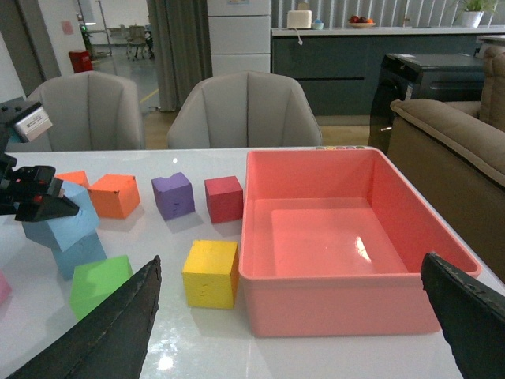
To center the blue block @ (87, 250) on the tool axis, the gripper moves 9.7 inches to the left and 8.9 inches down.
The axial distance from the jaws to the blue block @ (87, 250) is 10.6 inches.
